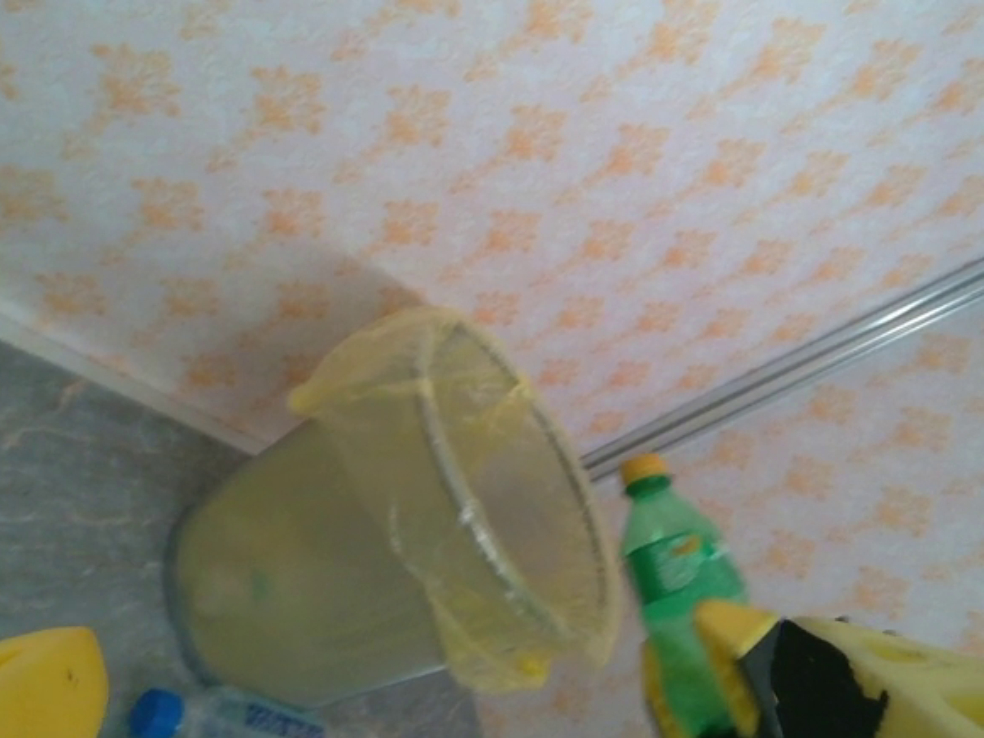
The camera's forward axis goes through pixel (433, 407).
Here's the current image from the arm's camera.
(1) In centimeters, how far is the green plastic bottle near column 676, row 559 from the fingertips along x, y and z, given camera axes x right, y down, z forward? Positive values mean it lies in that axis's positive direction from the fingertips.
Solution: [13.4, 4.9, 27.5]
